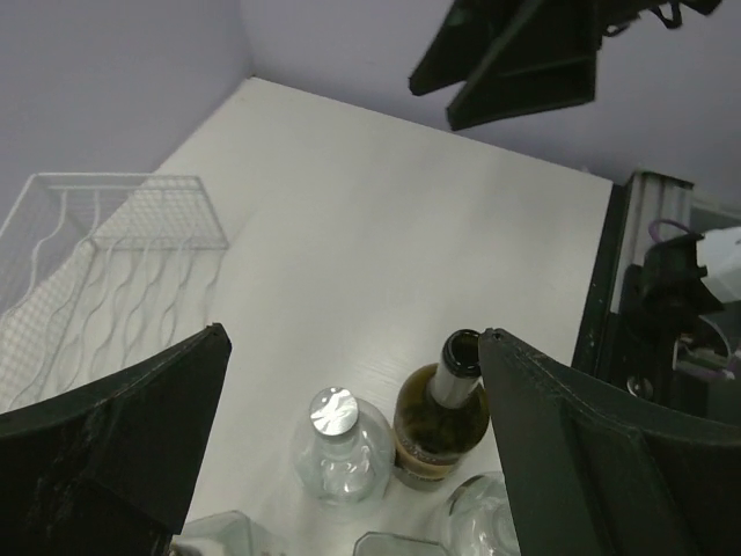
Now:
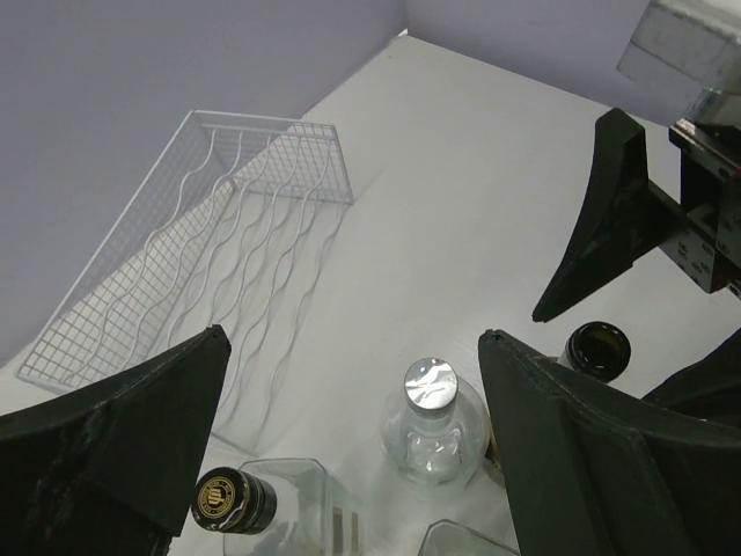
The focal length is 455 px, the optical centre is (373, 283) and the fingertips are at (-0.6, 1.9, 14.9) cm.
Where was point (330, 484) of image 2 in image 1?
[255, 531]
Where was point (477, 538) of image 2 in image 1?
[401, 540]
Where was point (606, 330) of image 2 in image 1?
[469, 336]
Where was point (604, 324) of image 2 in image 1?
[468, 331]
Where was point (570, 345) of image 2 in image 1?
[444, 352]
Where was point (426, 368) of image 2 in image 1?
[327, 398]
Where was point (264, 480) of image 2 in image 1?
[188, 544]
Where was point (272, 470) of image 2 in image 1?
[194, 533]
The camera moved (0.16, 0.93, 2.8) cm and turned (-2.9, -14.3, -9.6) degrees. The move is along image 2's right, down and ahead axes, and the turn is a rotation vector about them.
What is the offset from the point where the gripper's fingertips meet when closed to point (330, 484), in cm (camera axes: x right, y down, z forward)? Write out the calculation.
Match in image 1: (255, 531)
Lens distortion: small
Corrected for the turn = (255, 531) rotated by (2.9, 14.3, 9.6) degrees = (337, 480)
Parallax in x = 337 - 330 = 7 px, too small to triangulate
Depth ≈ 31.8 cm
Right of the camera ≈ -3.0 cm
Down from the camera ≈ 14.2 cm
From the fingertips = (right, down, depth) - fingertips = (-3.0, 14.2, 31.8) - (-0.6, 1.9, 14.9) = (-2.4, 12.3, 16.9) cm
Between the fingers? no
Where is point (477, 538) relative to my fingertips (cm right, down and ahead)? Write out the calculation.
Match in image 1: (401, 540)
Lens distortion: small
Corrected for the turn = (401, 540) rotated by (2.9, 14.3, 9.6) degrees = (473, 529)
Parallax in y = 529 - 538 = -9 px, too small to triangulate
Depth ≈ 26.9 cm
Right of the camera = (x - centre x) · depth / focal length = (477 - 373) · 26.9 / 455 = 6.1 cm
Down from the camera = (y - centre y) · depth / focal length = (538 - 283) · 26.9 / 455 = 15.1 cm
From the fingertips = (right, down, depth) - fingertips = (6.1, 15.1, 26.9) - (-0.6, 1.9, 14.9) = (6.7, 13.2, 12.0) cm
Between the fingers? no
